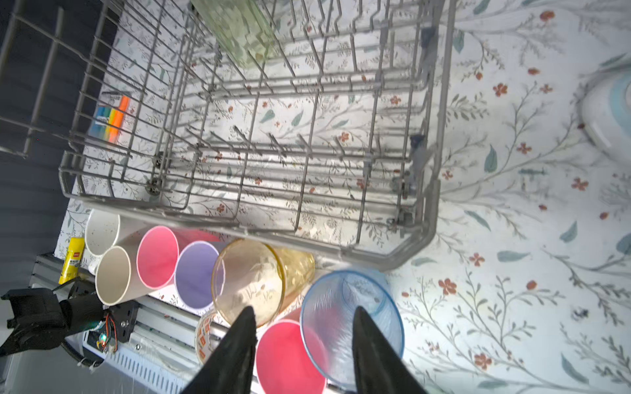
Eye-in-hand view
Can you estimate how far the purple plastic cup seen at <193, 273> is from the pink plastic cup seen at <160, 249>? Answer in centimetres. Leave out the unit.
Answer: 8.4
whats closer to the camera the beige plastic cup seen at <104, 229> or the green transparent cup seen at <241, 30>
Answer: green transparent cup
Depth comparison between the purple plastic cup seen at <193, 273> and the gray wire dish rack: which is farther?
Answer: gray wire dish rack
